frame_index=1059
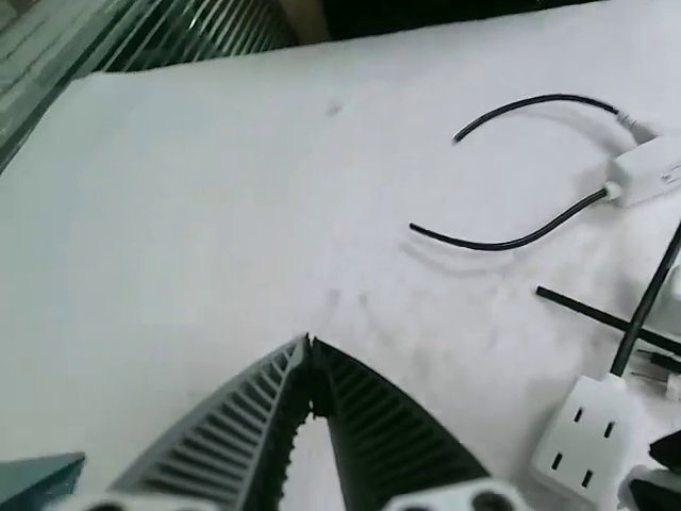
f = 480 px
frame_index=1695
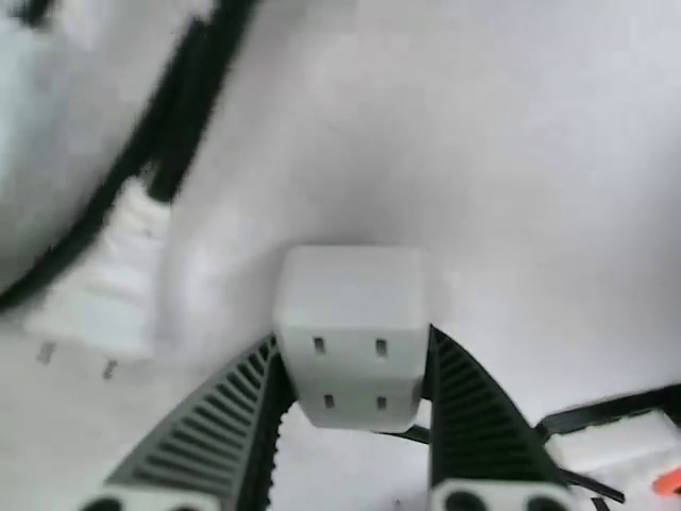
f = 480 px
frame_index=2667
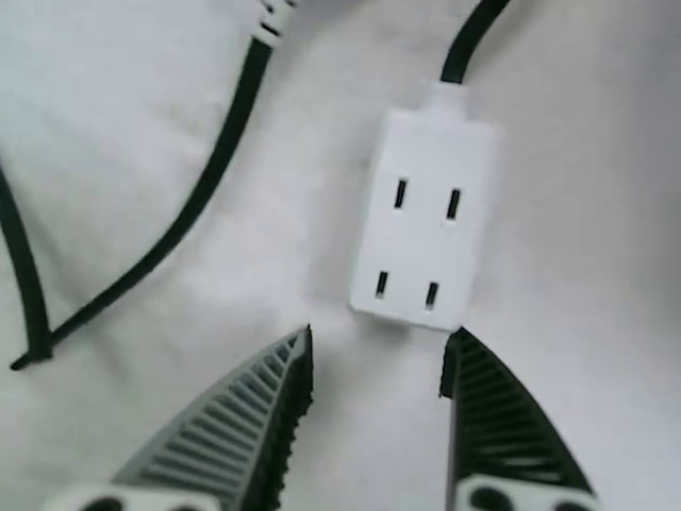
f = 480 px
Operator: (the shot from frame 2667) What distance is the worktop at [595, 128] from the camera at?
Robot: approximately 4.7 in
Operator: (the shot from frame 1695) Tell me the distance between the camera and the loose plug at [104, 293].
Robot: approximately 4.1 in
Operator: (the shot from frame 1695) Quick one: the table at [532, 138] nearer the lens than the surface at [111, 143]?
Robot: nope
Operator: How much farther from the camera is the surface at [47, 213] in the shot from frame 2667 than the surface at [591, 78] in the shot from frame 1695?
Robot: 1.5 in
